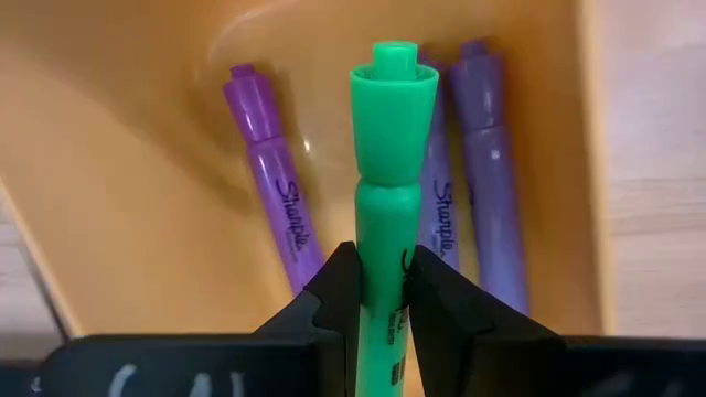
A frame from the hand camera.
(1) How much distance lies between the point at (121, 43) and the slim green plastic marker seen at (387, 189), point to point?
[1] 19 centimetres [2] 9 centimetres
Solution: 2
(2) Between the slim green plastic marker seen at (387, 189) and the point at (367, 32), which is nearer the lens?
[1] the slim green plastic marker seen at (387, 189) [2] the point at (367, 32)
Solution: 1
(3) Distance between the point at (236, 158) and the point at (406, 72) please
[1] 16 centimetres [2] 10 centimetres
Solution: 2
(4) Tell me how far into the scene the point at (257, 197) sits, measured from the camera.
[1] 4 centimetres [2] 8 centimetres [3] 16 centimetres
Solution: 3
